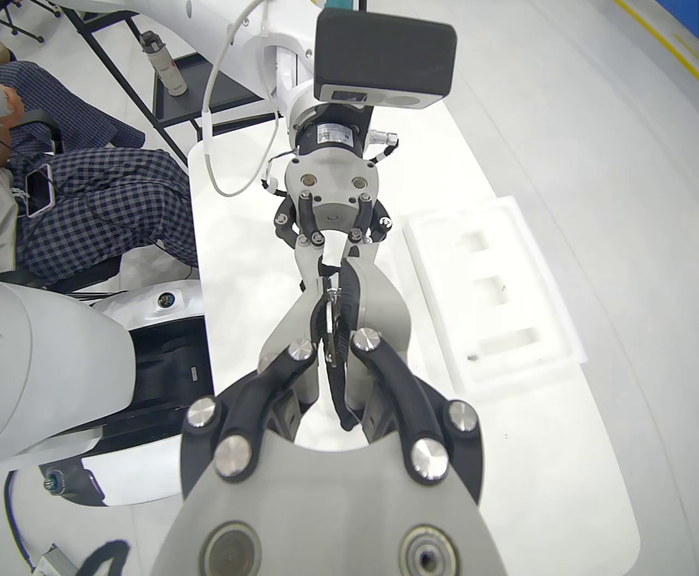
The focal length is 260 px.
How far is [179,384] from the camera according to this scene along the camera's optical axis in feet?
2.422

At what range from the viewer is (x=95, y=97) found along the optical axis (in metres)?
1.547

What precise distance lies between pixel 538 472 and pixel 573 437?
0.081 metres

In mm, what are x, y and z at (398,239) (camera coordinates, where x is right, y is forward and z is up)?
(110, 496, 70)

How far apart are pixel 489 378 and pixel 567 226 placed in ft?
3.791

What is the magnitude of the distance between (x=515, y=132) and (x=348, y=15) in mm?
1616

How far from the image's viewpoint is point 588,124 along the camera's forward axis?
1.276 meters

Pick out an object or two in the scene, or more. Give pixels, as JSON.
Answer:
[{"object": "key", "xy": [330, 328]}]

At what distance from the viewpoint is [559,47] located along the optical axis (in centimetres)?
144.9

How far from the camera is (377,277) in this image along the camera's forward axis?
4.26 inches

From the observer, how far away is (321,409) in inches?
16.41

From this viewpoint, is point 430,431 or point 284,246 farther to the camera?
point 284,246

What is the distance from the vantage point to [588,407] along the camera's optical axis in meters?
0.391

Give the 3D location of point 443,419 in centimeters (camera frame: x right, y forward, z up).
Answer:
(2.7, 6.7, -3.8)

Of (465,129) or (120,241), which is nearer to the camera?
(120,241)

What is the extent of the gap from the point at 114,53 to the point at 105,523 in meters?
2.776

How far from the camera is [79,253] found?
0.620 metres

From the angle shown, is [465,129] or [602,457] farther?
[465,129]
